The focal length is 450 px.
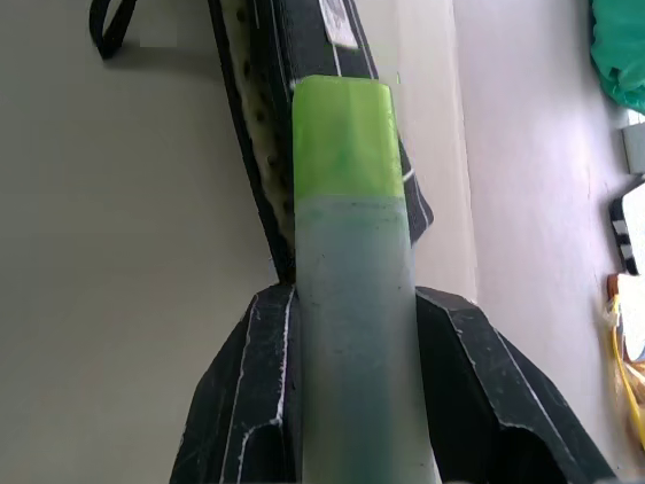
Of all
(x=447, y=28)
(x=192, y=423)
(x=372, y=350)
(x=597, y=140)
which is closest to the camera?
(x=192, y=423)

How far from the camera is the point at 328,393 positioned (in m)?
0.081

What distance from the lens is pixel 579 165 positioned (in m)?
0.383

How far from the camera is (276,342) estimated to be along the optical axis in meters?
0.071

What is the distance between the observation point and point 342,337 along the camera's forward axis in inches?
3.28

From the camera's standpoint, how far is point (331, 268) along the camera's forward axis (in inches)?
3.49

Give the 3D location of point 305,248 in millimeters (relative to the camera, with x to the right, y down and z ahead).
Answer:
(-3, 1, 93)

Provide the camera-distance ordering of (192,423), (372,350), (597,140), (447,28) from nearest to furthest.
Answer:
1. (192,423)
2. (372,350)
3. (447,28)
4. (597,140)

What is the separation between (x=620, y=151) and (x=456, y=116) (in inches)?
11.10

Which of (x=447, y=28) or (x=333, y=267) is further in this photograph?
(x=447, y=28)

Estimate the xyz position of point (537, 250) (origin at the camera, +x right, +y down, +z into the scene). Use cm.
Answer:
(14.9, 0.6, 31.3)

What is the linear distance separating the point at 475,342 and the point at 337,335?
0.081ft

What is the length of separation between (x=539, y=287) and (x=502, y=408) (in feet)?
0.913

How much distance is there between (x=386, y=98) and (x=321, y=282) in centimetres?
4.6

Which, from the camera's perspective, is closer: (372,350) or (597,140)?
(372,350)

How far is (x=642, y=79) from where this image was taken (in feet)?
1.391

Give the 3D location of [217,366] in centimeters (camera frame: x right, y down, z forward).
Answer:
(-1.5, 1.8, 6.6)

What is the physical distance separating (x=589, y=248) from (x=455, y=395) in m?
0.362

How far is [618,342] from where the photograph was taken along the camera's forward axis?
36.0cm

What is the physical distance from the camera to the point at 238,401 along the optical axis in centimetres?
6.0

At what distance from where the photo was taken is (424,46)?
0.872 feet

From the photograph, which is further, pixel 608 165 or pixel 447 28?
pixel 608 165

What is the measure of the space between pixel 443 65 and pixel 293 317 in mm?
241
